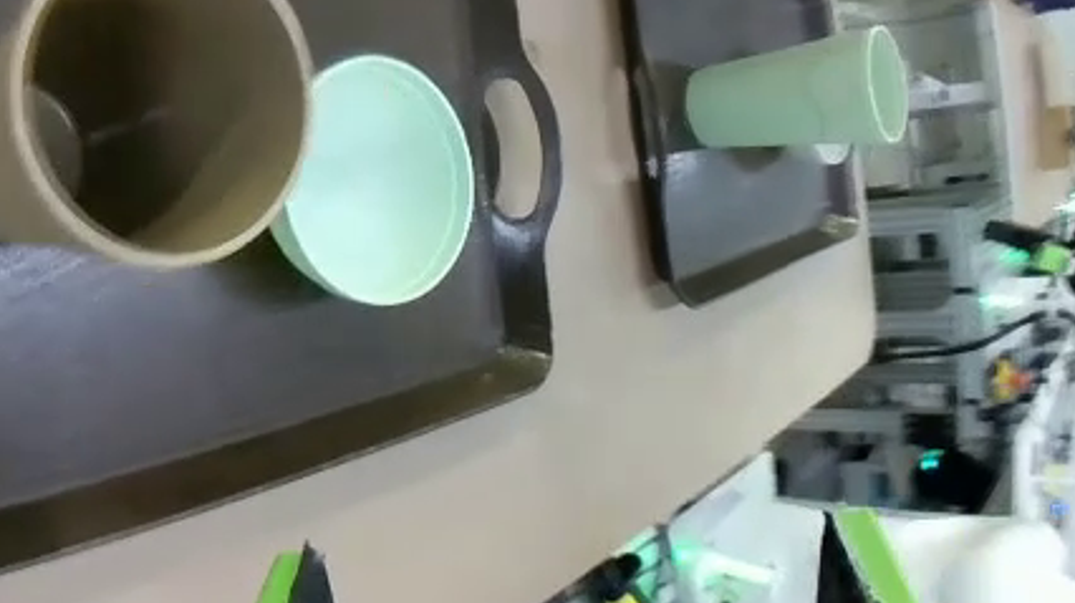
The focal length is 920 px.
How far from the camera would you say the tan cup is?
That's 30.0cm.

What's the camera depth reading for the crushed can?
I can't answer that: there isn't a crushed can in the photo.

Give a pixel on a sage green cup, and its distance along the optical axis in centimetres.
(798, 89), 65.2cm

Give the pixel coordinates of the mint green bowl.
(382, 185)

